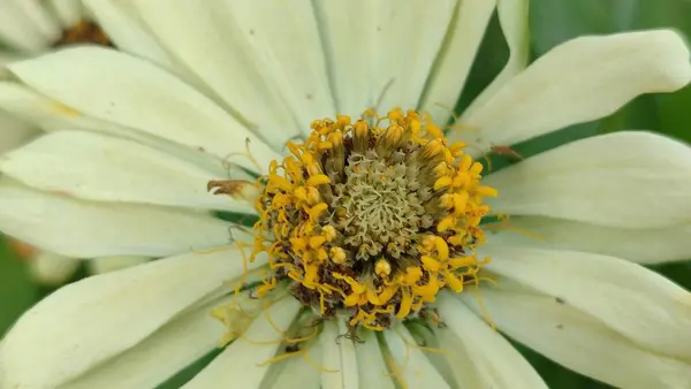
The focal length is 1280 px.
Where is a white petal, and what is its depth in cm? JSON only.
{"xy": [141, 99], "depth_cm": 12.1}
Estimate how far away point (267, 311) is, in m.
0.123
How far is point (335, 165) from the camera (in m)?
0.123
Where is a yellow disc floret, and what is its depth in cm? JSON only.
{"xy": [371, 218], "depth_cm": 11.9}
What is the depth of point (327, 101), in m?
0.130
